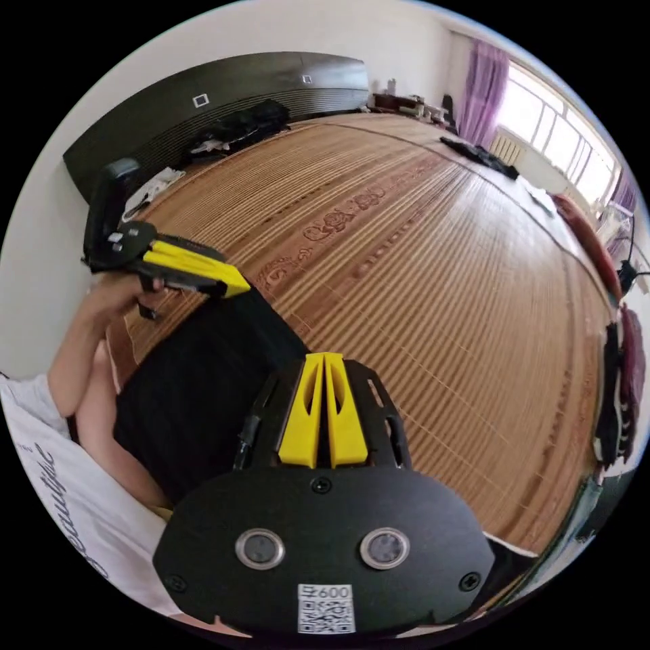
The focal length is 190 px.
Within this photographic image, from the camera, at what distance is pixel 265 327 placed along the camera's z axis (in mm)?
285

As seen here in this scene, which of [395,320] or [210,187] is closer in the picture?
[395,320]

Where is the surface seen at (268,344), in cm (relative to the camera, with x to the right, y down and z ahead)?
(-8.4, 1.5, 27.5)

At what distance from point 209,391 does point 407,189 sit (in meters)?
0.681

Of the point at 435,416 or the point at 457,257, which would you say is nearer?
the point at 435,416

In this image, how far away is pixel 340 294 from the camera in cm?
31.5

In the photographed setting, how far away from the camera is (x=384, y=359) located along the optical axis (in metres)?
0.276

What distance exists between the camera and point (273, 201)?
0.424 meters

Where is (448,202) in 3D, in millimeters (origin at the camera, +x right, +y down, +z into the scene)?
(367, -392, 413)

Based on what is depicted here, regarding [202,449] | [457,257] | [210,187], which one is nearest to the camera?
[202,449]

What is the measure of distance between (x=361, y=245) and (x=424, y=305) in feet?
0.560

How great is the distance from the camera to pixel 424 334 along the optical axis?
11.32 inches

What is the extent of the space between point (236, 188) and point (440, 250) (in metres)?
0.621

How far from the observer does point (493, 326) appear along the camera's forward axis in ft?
0.936

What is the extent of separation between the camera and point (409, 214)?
1.274ft

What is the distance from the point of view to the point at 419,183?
1.462 ft

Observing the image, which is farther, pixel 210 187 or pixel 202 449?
pixel 210 187

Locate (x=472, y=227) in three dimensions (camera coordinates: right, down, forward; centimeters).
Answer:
(40.0, -28.9, 37.7)

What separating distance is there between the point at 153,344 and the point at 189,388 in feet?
0.477

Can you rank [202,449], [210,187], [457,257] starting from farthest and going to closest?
1. [210,187]
2. [457,257]
3. [202,449]

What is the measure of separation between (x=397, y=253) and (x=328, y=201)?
0.752ft

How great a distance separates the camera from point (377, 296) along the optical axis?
31.1cm

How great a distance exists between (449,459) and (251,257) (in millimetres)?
501
